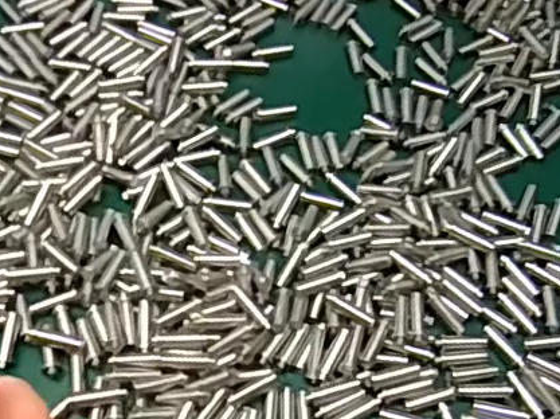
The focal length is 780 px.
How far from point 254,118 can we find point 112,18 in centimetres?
9.8

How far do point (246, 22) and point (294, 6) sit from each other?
0.027 meters

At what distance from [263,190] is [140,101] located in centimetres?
7.6

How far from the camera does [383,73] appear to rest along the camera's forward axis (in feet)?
1.240

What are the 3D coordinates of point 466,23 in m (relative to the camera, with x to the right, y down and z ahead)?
(0.096, -0.096, 0.397)

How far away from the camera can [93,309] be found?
12.05 inches

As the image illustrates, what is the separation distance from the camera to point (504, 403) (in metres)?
0.289

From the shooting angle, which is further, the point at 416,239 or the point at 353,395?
the point at 416,239

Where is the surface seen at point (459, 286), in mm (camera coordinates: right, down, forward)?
(73, 31, 314)

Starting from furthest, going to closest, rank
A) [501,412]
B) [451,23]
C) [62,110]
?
[451,23] → [62,110] → [501,412]

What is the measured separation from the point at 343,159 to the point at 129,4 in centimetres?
14.6

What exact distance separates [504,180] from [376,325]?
0.097 meters

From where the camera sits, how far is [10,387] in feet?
0.785

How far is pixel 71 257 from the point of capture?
0.316 meters

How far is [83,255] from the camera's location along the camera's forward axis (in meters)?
0.318

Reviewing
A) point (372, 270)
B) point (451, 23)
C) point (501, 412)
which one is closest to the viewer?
point (501, 412)

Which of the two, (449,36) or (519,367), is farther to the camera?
(449,36)

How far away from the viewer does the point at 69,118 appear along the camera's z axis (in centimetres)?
35.9

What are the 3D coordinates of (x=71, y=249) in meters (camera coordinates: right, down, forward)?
(-0.085, 0.016, 0.318)

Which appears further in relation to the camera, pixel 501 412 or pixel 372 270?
pixel 372 270

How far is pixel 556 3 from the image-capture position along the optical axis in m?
0.403

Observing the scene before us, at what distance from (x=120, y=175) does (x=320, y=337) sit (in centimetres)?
11.8

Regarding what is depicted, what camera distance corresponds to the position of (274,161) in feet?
1.150
